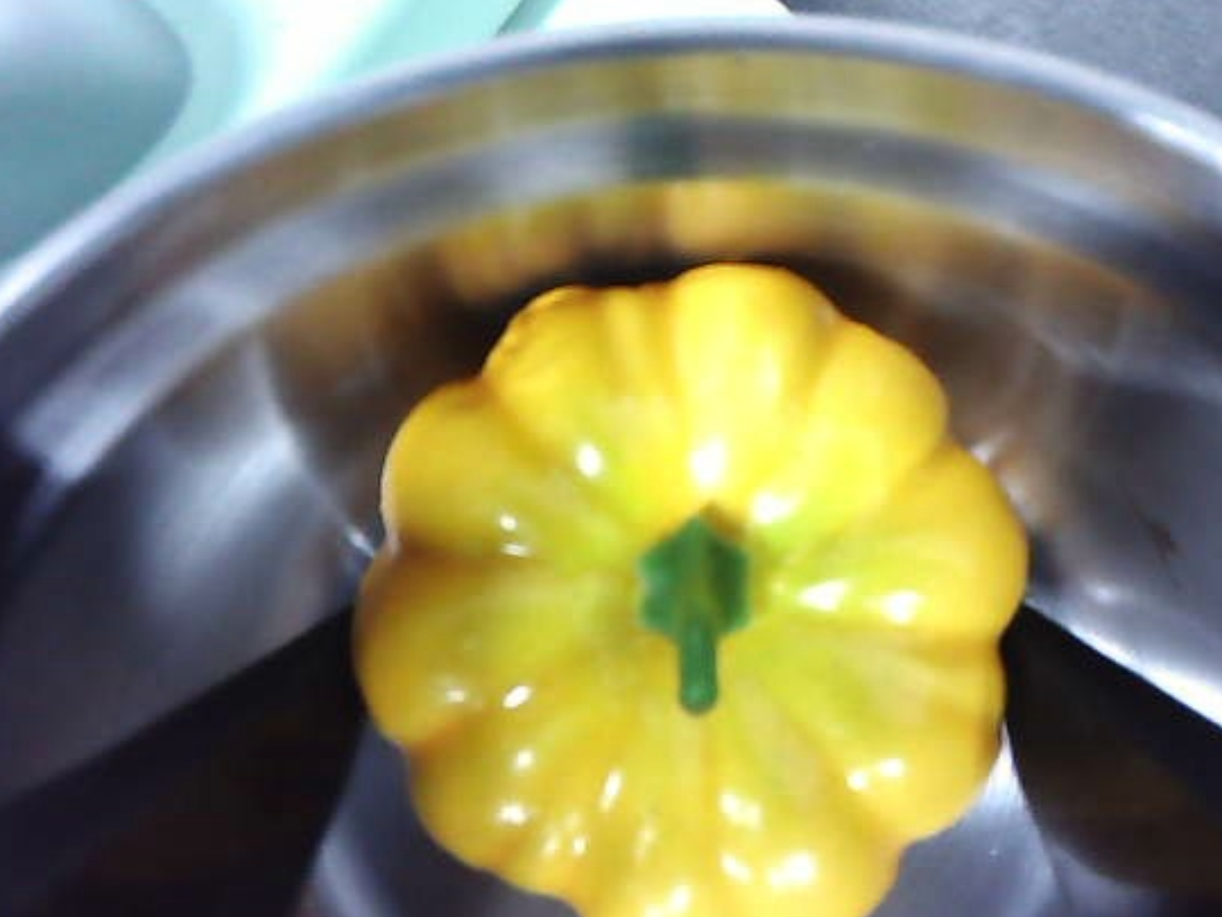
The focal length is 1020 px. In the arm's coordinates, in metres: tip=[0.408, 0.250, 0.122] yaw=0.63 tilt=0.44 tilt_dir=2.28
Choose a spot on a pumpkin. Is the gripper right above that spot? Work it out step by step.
Pumpkin: pixel (691, 596)
Where the gripper would land: (689, 638)
Gap right in the picture ~ 0.000 m
Gap up in the picture ~ 0.009 m
Picture right, in the arm's axes = (cos(yaw), sin(yaw)) = (cos(0.63), sin(0.63)) = (0.808, 0.589)
Picture up, in the arm's axes = (-sin(yaw), cos(yaw)) = (-0.589, 0.808)
Move = gap right * picture right + gap up * picture up = 0.000 * (0.808, 0.589) + 0.009 * (-0.589, 0.808) = (-0.005, 0.007) m
Target = tip + move = (0.408, 0.250) + (-0.005, 0.007) = (0.403, 0.257) m
Distance to move = sqrt((-0.005)**2 + 0.007**2) = 0.009 m
Lined up (within 0.02 m)? 0.009 < 0.02, so yes
